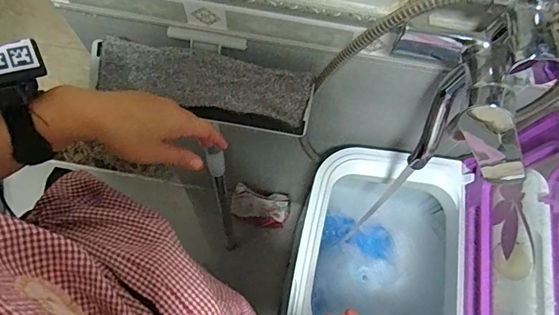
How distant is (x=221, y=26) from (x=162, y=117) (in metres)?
0.173

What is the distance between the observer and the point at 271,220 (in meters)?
1.344

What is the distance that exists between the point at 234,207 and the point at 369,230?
40.5 cm

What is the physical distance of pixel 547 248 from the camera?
0.651m

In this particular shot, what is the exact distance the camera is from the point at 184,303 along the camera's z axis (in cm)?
36.6

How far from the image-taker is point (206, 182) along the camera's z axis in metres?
1.381

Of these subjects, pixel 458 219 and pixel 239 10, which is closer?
pixel 239 10

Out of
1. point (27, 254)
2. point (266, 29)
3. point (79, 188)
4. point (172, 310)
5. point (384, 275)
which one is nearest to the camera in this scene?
point (27, 254)

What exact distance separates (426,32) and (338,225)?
2.274 feet

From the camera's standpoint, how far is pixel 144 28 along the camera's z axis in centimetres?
55.7

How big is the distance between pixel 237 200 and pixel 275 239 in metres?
0.218

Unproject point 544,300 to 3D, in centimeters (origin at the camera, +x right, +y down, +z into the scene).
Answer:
(39.9, 21.4, 63.4)

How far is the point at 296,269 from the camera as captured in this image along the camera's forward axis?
0.689 m

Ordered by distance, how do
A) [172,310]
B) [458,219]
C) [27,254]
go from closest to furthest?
[27,254]
[172,310]
[458,219]

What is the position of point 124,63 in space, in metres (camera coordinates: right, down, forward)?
(-0.195, -0.118, 0.535)

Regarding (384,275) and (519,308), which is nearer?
(519,308)

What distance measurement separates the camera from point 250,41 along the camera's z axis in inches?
21.17

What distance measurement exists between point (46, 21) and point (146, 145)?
1.515m

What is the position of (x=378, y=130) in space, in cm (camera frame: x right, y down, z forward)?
(17.2, -4.6, 73.4)

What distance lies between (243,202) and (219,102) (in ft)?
2.319

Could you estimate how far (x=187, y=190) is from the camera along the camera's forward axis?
138.1 centimetres

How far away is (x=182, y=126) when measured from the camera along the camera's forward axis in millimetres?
419

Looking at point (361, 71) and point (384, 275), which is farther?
point (384, 275)
